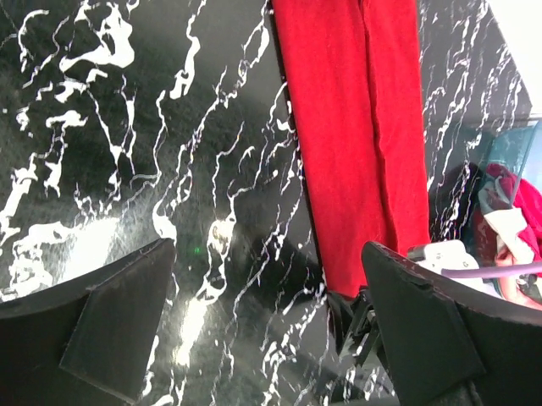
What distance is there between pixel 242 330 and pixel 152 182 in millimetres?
177

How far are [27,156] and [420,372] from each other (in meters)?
0.240

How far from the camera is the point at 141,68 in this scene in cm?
24.0

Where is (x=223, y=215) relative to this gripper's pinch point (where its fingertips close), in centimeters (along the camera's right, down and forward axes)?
(-4.2, -1.1, 15.3)

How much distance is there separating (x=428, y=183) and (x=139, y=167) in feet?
1.493

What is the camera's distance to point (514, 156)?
616 millimetres

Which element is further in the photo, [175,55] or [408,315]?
[175,55]

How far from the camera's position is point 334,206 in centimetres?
38.5

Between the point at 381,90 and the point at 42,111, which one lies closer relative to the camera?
the point at 42,111

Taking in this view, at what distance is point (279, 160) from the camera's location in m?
0.334

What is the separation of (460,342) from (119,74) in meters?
0.251

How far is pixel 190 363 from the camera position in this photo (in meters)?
0.304

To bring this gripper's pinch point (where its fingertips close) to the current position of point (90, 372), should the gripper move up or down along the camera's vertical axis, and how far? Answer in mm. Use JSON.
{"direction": "down", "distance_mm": 22}

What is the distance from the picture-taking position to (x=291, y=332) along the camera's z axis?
15.06 inches

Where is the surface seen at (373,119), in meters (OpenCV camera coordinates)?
(0.122, -0.104, 0.397)

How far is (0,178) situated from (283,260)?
0.820 ft

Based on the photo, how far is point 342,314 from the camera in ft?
1.205

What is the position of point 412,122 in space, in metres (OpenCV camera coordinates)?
(0.194, -0.116, 0.454)

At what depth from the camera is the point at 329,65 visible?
34.2 centimetres

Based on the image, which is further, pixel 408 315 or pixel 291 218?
pixel 291 218

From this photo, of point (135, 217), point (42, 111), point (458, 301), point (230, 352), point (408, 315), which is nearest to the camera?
point (458, 301)

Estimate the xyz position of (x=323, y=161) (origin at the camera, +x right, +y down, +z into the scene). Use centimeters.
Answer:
(5.6, -4.9, 36.4)

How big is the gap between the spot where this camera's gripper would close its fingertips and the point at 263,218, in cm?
18.3

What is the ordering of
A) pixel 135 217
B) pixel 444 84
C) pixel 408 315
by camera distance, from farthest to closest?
pixel 444 84
pixel 135 217
pixel 408 315

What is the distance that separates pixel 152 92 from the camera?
0.811 ft

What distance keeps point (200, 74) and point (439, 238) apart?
50.3cm

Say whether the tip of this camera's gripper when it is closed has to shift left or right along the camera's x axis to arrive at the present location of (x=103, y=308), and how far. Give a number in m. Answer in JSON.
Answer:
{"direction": "left", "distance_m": 0.043}
